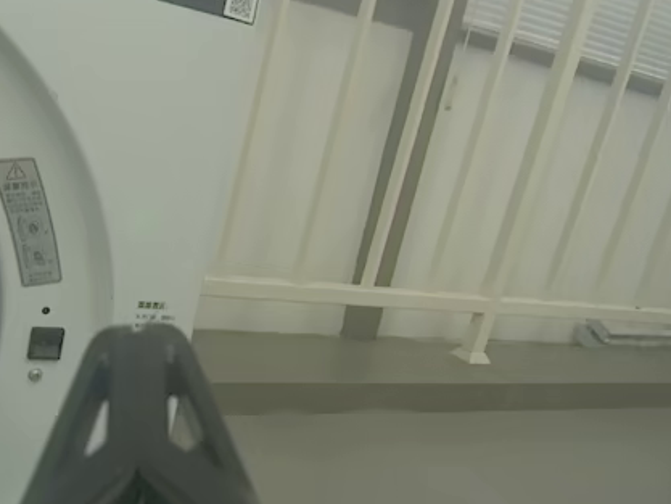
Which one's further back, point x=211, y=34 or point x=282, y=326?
point x=282, y=326
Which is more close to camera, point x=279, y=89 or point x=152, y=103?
point x=152, y=103
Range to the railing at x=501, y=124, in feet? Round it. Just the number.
5
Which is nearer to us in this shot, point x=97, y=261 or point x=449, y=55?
point x=97, y=261
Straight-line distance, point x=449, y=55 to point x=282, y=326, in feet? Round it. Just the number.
2
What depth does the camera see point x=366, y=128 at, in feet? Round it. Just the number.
5
